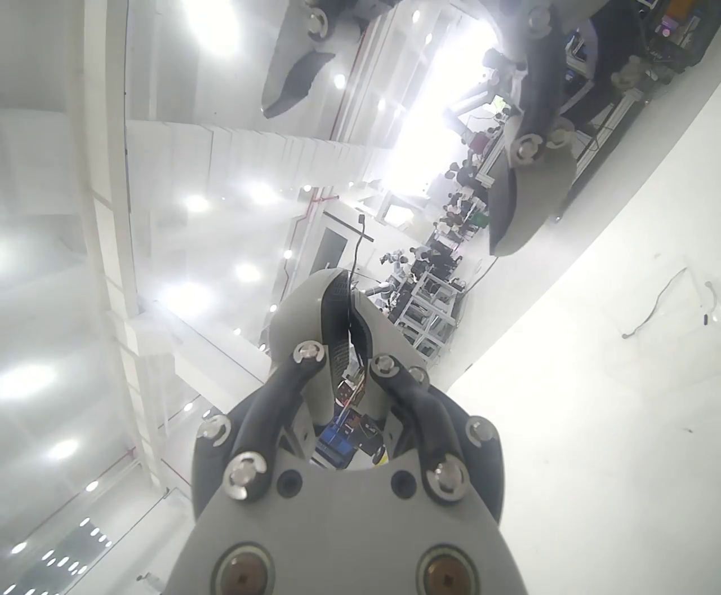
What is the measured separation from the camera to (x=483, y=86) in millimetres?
2821

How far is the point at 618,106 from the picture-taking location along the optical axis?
2.032 metres

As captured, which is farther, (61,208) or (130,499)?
(130,499)

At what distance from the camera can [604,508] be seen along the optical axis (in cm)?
19.6

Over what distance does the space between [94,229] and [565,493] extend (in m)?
4.298

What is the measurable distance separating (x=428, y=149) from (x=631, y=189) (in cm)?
448.1

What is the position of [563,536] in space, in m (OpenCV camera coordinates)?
(0.186, 0.210, 0.212)

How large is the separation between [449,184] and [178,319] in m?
5.529

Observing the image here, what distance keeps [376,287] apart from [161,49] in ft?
12.558

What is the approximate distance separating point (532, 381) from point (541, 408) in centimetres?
6.0

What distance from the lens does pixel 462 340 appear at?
10.947ft

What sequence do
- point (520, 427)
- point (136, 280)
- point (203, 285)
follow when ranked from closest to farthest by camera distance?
point (520, 427) < point (136, 280) < point (203, 285)

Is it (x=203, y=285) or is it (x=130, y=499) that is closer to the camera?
(x=203, y=285)

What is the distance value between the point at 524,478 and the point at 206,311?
5.458m

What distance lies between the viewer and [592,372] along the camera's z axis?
0.994 ft

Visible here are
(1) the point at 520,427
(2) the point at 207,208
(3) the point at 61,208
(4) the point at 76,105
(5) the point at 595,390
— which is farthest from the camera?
(2) the point at 207,208

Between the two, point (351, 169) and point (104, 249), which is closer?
point (104, 249)

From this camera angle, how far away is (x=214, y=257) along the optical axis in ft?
14.521

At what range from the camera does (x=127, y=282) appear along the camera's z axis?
3139 millimetres

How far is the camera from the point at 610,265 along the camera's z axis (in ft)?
1.259

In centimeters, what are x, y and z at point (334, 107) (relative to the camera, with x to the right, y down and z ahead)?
(-29.0, -346.3, 484.4)

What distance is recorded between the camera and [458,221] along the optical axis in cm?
531.1

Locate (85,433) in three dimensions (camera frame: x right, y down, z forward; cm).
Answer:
(-467.8, 241.2, 439.6)
